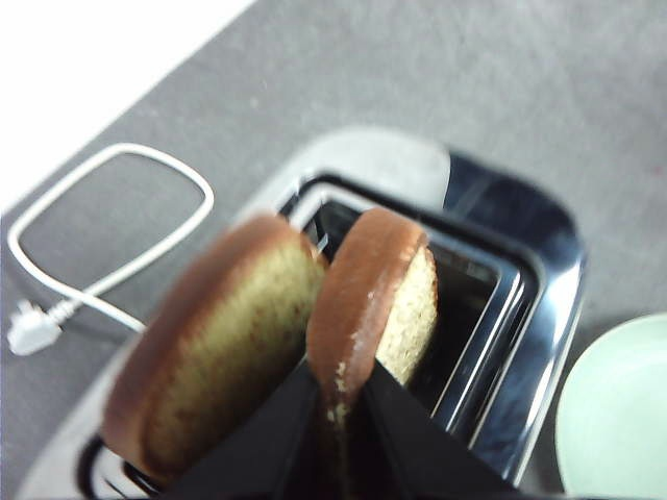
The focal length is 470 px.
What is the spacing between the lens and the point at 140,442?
0.503 ft

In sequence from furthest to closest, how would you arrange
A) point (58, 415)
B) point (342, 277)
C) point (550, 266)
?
point (58, 415) > point (550, 266) > point (342, 277)

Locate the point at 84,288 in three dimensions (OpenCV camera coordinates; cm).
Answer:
(-23.5, 3.4, 43.6)

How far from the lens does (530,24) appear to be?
0.577 m

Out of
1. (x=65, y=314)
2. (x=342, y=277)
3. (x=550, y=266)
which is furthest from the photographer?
(x=65, y=314)

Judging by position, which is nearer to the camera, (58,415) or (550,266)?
(550,266)

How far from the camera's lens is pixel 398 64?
563mm

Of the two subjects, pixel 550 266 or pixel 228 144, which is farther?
pixel 228 144

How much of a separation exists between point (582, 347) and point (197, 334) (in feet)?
1.040

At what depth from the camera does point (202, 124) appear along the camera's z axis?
0.539 m

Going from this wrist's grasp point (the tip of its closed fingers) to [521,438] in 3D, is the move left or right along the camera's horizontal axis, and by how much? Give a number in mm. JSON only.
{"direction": "right", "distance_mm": 62}

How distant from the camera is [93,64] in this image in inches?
20.06

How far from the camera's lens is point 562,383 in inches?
13.86

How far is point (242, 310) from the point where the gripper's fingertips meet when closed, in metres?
0.060

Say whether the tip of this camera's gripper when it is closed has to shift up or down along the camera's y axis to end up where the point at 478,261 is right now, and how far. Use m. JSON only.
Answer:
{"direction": "up", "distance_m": 0.025}

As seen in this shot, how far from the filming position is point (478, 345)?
0.182m

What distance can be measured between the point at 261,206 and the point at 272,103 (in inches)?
14.06

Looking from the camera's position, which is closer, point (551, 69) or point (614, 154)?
point (614, 154)

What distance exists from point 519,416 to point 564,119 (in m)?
0.411

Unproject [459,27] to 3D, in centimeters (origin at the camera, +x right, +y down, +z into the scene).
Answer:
(14.6, -27.6, 58.9)

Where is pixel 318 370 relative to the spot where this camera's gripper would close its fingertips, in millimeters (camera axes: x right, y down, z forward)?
(-6, -5, -25)

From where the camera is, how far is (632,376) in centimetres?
34.7

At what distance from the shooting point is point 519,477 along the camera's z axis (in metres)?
0.165

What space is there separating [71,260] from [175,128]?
0.185 m

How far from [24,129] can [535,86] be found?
535mm

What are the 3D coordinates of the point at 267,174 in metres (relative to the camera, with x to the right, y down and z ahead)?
(-0.077, -0.079, 0.490)
